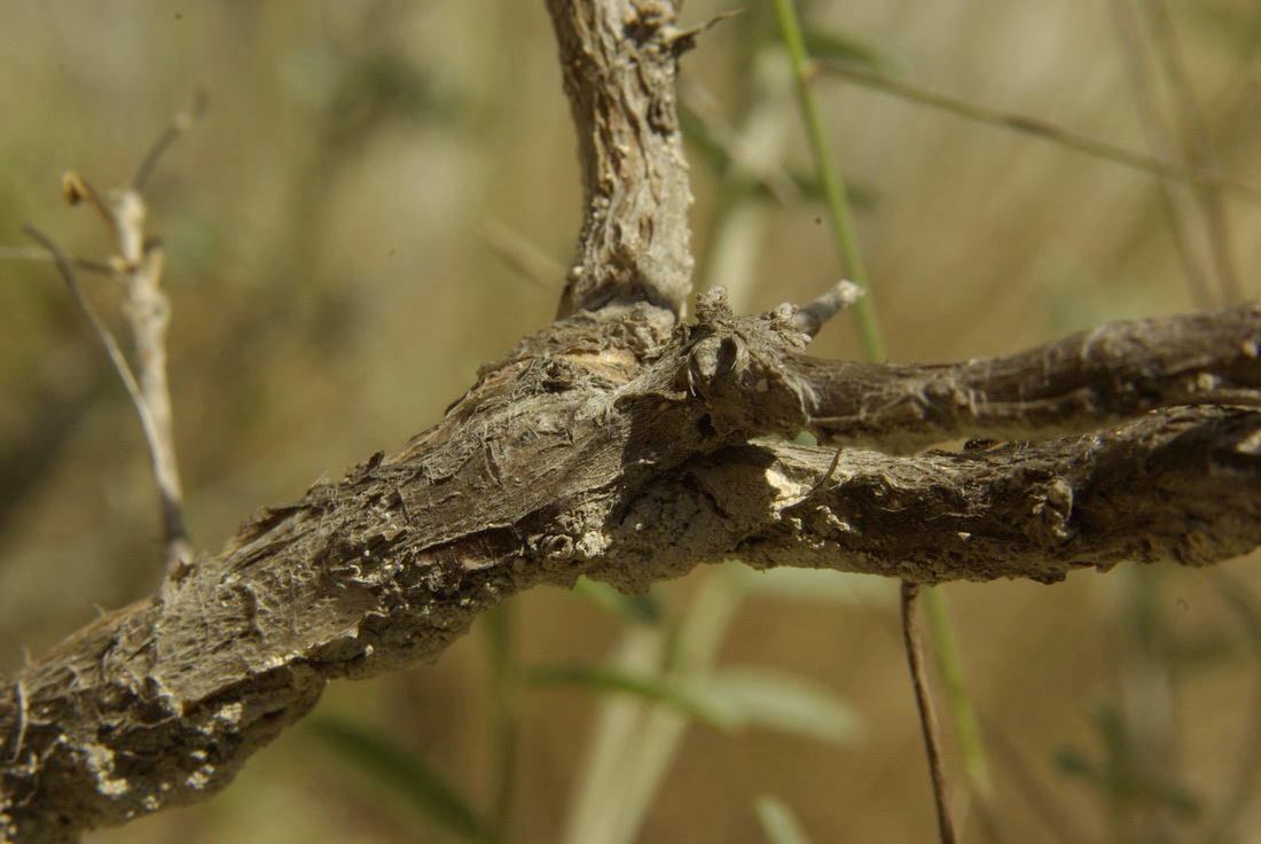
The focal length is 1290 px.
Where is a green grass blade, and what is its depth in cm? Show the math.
Location: (640, 688)
Edge pixels: (533, 667), (738, 716)
Size in the image = √((738 − 533)² + (716 − 667)²) = 211 px
Physical size ≈ 2.5 cm
Depth = focal length × physical size ÷ size in the image = 1290 × 2.5 ÷ 211 = 15.3 cm
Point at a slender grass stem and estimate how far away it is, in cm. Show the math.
Location: (503, 717)
Edge pixels: (503, 843), (506, 603)
Size in the image = √((506 − 503)² + (843 − 603)²) = 240 px
Physical size ≈ 2.9 cm
Depth = focal length × physical size ÷ size in the image = 1290 × 2.9 ÷ 240 = 15.6 cm
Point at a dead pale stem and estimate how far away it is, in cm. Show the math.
Location: (141, 323)
Edge pixels: (146, 153), (172, 573)
Size in the image = √((172 − 146)² + (573 − 153)²) = 421 px
Physical size ≈ 4.2 cm
Depth = focal length × physical size ÷ size in the image = 1290 × 4.2 ÷ 421 = 12.9 cm
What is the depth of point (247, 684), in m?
0.102
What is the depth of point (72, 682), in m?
0.106
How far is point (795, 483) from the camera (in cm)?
9.4
